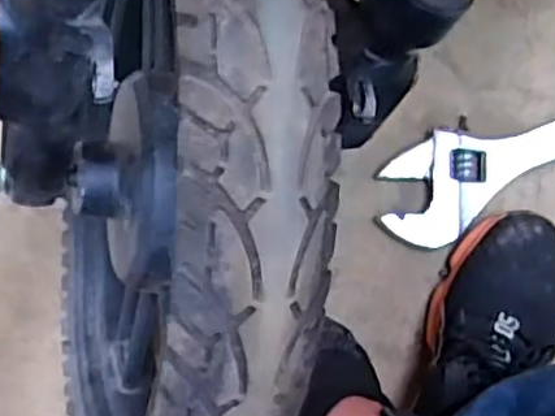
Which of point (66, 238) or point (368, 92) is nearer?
point (368, 92)

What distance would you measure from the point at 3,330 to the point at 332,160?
0.431m

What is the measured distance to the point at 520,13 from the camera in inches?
26.41

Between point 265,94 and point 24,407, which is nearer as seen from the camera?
point 265,94

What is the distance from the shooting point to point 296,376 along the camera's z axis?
0.303 m

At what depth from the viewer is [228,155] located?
27.6cm

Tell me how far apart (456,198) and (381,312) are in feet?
0.376

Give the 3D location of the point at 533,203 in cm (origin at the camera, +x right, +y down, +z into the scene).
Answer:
(22.0, -0.5, 65.1)

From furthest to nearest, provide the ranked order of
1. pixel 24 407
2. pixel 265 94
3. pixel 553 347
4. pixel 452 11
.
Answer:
1. pixel 24 407
2. pixel 553 347
3. pixel 452 11
4. pixel 265 94

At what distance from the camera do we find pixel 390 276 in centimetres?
64.7

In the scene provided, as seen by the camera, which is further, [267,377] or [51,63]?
[51,63]

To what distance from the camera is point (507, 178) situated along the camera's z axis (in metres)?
0.636

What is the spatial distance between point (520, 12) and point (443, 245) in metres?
0.217

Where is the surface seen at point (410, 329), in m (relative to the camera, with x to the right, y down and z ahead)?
(0.111, 0.102, 0.643)

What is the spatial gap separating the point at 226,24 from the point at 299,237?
0.079 m

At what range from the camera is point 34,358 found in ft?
2.086

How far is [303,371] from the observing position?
305 mm

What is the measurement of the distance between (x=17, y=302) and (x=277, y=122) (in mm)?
429

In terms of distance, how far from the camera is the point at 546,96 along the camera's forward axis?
2.155 feet

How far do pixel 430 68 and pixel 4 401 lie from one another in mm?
446

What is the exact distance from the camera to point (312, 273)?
0.953 ft

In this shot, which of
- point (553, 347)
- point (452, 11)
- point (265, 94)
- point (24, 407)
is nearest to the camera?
point (265, 94)

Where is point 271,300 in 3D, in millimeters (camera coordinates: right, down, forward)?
(-2, 33, 279)
